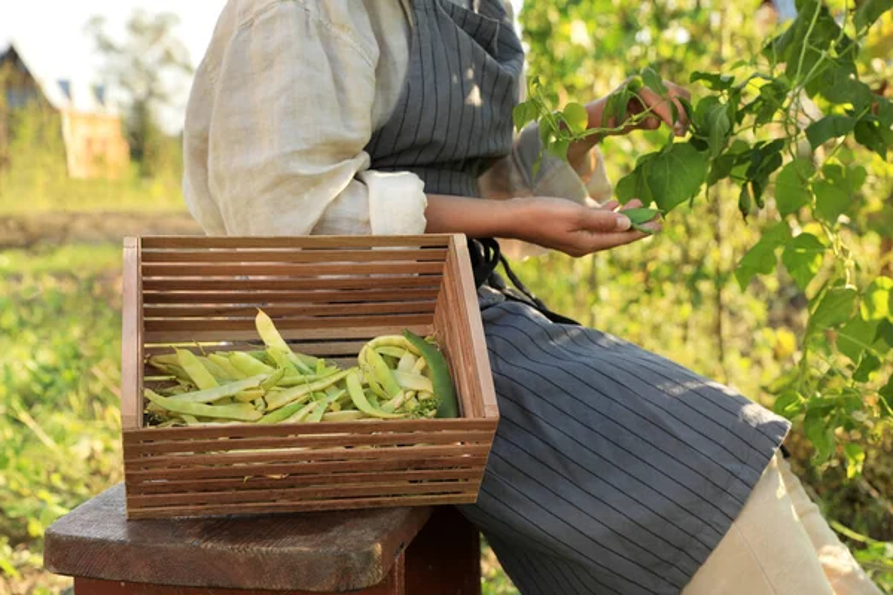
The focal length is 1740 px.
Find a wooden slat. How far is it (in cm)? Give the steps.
Location: (304, 429)
Edges: (125, 435), (494, 423)
Size in the image = √((494 - 125)² + (435 - 423)²) = 369 px
Physical size ≈ 35.7 cm
Distance = focal length × physical size / size in the image = 1740 × 35.7 / 369 = 168.3 cm
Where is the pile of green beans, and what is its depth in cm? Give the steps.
Location: (299, 383)
Edges: (145, 391), (451, 380)
Size in the image = √((451 - 145)² + (391 - 380)²) = 306 px
Physical size ≈ 32.9 cm
Distance = focal length × physical size / size in the image = 1740 × 32.9 / 306 = 187.1 cm
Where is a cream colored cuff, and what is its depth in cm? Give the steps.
Location: (395, 203)
Edges: (377, 171), (414, 234)
Size in the image = √((414 - 377)² + (234 - 171)²) = 73 px
Physical size ≈ 8.7 cm
Distance = focal length × physical size / size in the image = 1740 × 8.7 / 73 = 207.4 cm
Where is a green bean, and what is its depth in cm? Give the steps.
Location: (206, 408)
Edges: (146, 397), (259, 417)
Size in the image = √((259 - 146)² + (417 - 397)²) = 115 px
Physical size ≈ 11.9 cm
Distance = focal length × physical size / size in the image = 1740 × 11.9 / 115 = 180.1 cm
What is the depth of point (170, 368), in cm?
193.2
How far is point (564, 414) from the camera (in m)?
2.024
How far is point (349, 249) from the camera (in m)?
1.992
